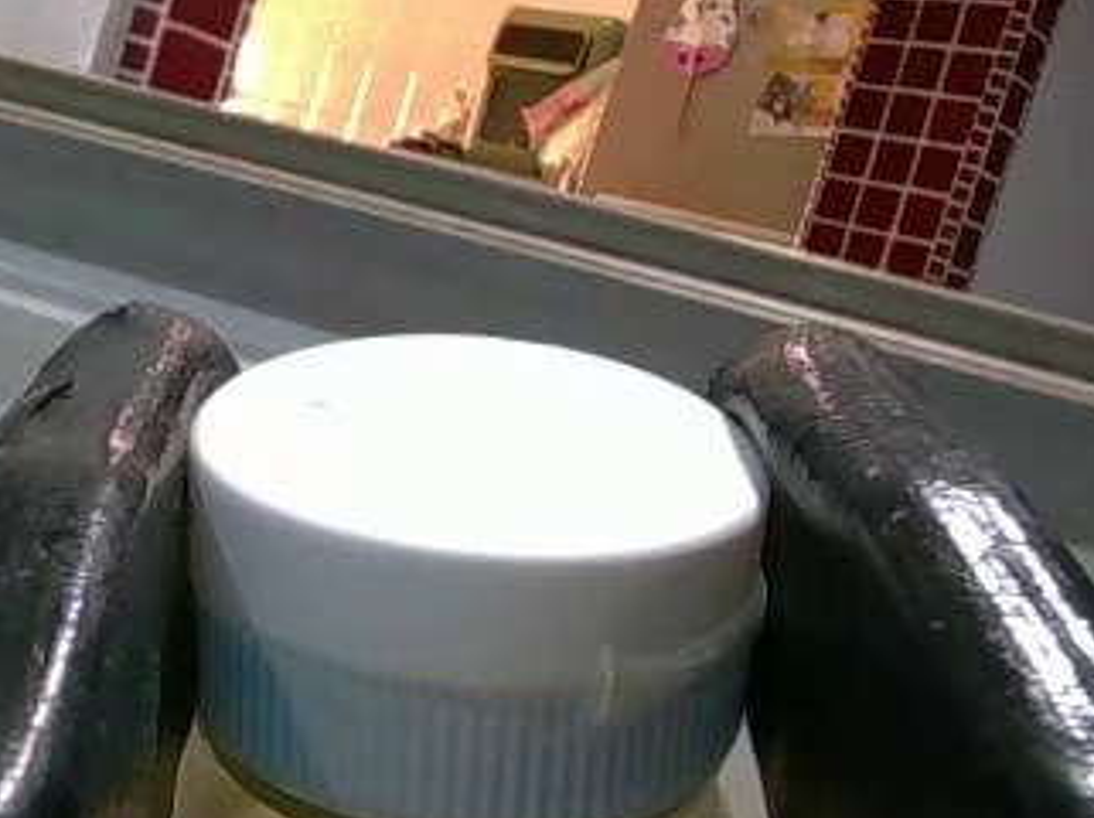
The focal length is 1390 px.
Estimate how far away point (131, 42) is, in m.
0.791
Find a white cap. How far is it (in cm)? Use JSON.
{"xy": [475, 550], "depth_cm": 7.1}
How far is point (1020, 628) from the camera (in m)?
0.063
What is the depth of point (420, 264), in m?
0.274
